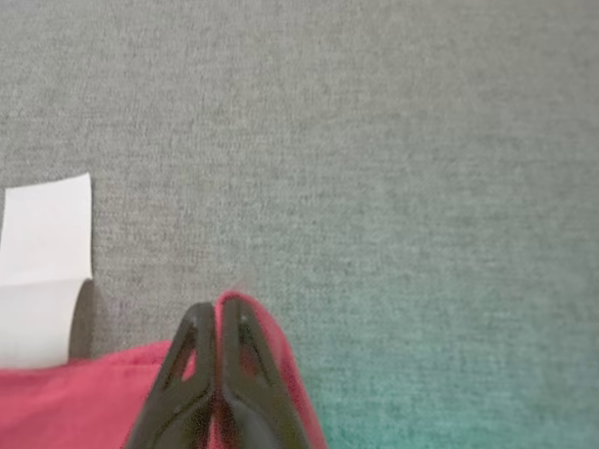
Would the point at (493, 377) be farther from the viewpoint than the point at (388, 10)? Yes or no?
no
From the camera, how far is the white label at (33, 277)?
about 0.118 metres
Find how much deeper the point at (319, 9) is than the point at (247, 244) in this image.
about 0.060 metres
